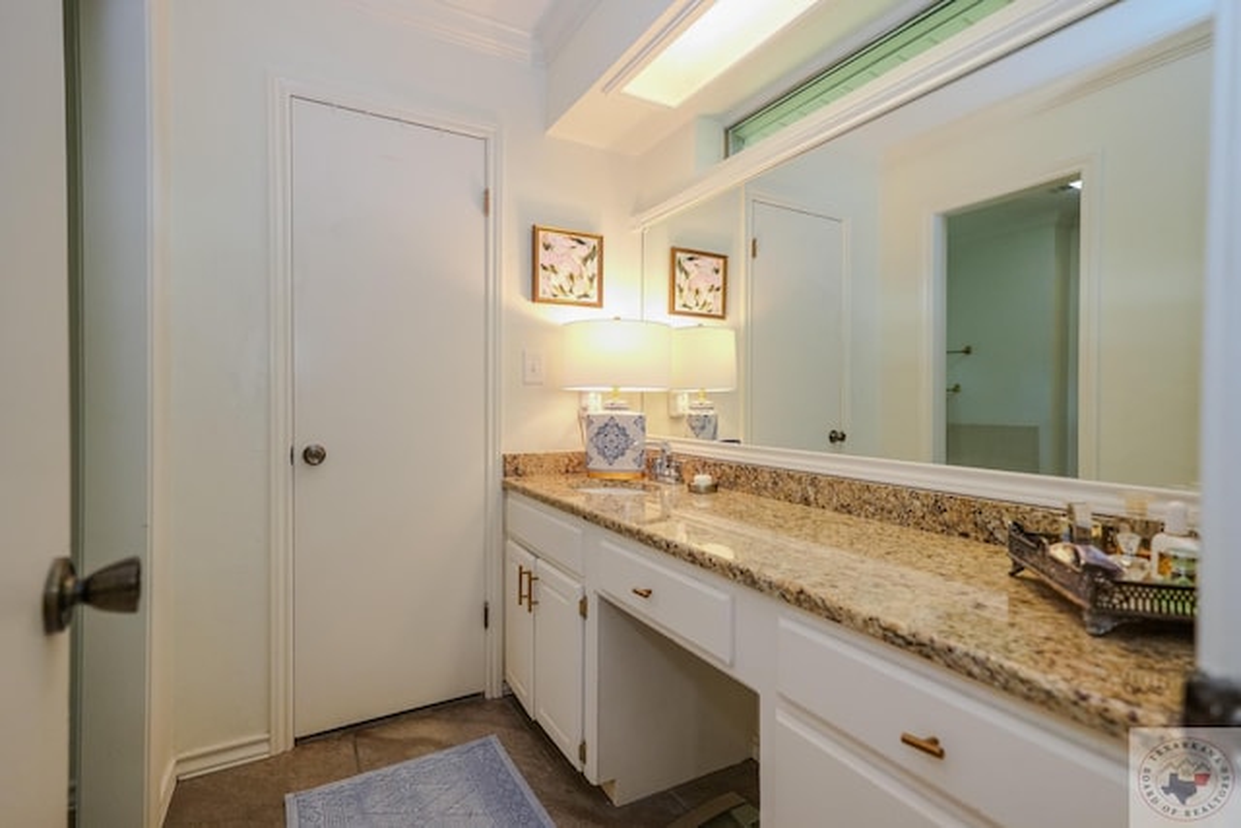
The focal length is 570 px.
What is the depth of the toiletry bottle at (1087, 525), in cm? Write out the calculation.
Edges: (1084, 503), (1084, 543)
Physical span ≈ 6.7 cm
Span in the image = 543 - 503 = 40 px
Depth = focal length · physical span / span in the image = 570 · 6.7 / 40 = 95.5 cm
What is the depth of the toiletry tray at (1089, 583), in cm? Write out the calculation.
Edges: (1006, 552), (1195, 620)
Physical span ≈ 25.0 cm
Span in the image = √((1195 - 1006)² + (620 - 552)²) = 201 px
Depth = focal length · physical span / span in the image = 570 · 25.0 / 201 = 70.9 cm
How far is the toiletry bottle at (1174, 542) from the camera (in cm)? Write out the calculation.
Edges: (1177, 501), (1171, 581)
Physical span ≈ 11.2 cm
Span in the image = √((1177 - 1171)² + (581 - 501)²) = 80 px
Depth = focal length · physical span / span in the image = 570 · 11.2 / 80 = 79.8 cm
